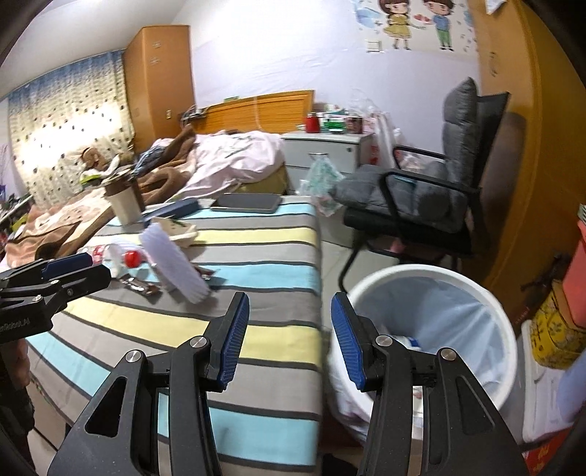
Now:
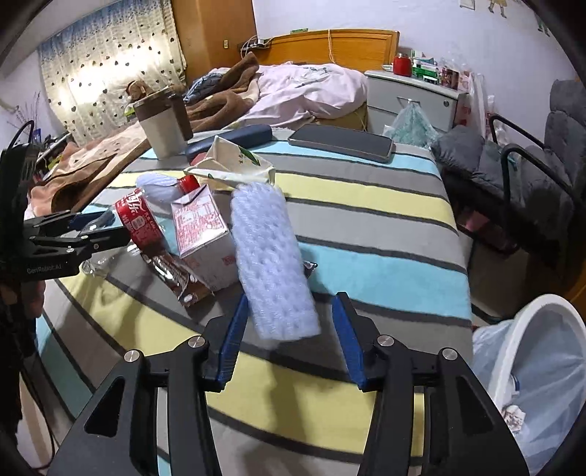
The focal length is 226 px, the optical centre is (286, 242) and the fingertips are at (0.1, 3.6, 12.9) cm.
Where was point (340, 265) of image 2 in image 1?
[230, 272]
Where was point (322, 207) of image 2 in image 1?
[223, 247]
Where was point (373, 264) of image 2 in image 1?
[248, 269]
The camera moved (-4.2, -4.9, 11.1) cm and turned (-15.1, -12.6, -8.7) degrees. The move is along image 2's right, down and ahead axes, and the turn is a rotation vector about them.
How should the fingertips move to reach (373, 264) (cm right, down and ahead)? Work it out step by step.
Match in image 1: (248, 269)
Lens distortion: too large to triangulate
Depth by eye ≈ 16.8 cm
Right of the camera ≈ 6.8 cm
Down from the camera ≈ 1.7 cm
From the fingertips = (right, down, depth) − fingertips = (6.8, 1.7, 16.8) − (0.1, 3.6, 12.9) = (6.7, -1.9, 3.9) cm
Would the fingertips close on that exact spot? no
